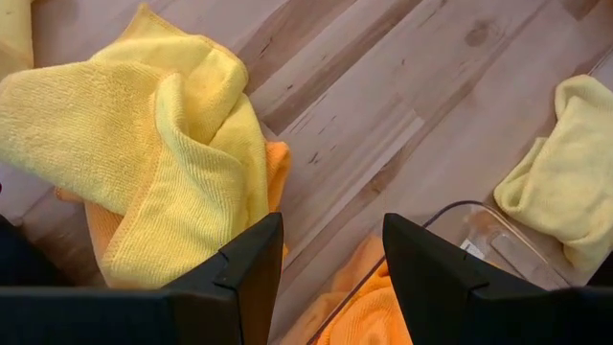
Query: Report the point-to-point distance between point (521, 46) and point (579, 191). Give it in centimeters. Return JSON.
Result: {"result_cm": 15.7}
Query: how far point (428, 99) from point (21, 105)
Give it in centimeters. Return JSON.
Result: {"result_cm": 32.1}
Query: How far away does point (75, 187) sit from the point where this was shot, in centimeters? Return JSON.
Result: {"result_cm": 20.2}
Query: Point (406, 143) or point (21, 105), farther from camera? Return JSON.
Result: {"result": "point (406, 143)"}
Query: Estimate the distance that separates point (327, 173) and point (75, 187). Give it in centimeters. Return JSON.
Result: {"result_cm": 19.1}
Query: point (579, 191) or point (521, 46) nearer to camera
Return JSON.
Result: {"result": "point (579, 191)"}
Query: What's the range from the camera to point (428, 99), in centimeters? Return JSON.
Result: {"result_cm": 30.5}
